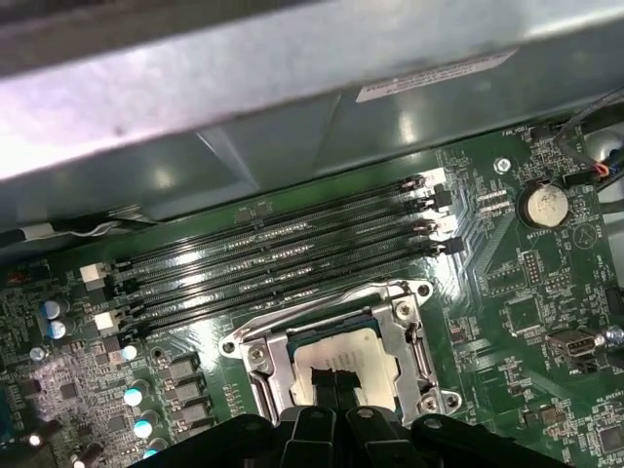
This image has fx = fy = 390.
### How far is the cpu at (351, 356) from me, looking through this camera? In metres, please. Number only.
0.174

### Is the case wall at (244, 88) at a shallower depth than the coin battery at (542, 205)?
Yes.

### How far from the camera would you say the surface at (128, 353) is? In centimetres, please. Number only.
16.8

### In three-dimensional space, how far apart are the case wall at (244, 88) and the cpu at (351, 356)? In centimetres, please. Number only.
16.1

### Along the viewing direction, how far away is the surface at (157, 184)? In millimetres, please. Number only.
124

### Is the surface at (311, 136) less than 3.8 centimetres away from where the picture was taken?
No.

